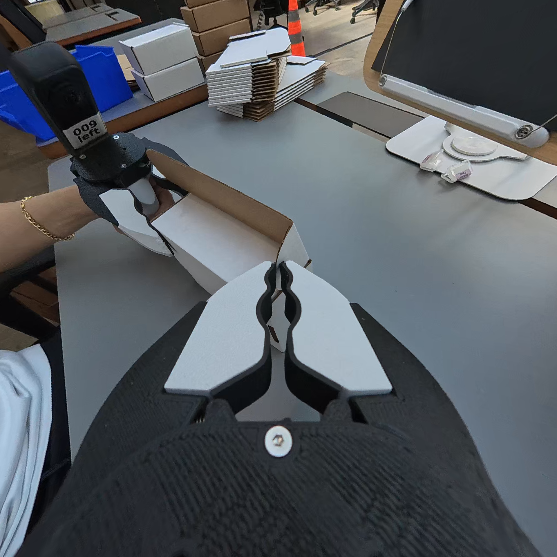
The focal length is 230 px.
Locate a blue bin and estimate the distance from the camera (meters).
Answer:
(99, 78), 0.598 meters

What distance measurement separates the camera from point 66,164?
55.3 centimetres

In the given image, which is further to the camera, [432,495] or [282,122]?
[282,122]

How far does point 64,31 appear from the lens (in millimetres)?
2099

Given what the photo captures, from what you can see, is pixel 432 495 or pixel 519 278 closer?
pixel 432 495

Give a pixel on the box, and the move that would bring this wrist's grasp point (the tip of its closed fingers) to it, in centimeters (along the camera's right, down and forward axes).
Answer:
[217,238], offset (-5.1, -2.6, 5.0)

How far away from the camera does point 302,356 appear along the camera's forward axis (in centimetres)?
7.3

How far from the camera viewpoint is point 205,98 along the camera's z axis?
26.46 inches

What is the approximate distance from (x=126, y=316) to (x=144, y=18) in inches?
233.83

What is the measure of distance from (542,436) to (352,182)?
351 mm

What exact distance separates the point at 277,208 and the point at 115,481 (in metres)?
0.358

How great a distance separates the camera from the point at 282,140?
0.480 m

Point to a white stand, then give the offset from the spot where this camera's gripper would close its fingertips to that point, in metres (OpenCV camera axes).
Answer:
[499,175], offset (0.317, -0.141, 0.191)

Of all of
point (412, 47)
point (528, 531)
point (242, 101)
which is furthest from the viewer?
point (242, 101)

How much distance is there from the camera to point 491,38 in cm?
24.1

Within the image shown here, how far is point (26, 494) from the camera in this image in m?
0.242

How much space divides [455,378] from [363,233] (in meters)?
0.190

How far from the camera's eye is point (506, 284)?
0.251 metres

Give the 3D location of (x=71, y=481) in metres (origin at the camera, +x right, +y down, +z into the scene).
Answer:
(-0.042, 0.041, 0.047)

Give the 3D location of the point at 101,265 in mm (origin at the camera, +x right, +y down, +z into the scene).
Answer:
(-266, -19, 350)
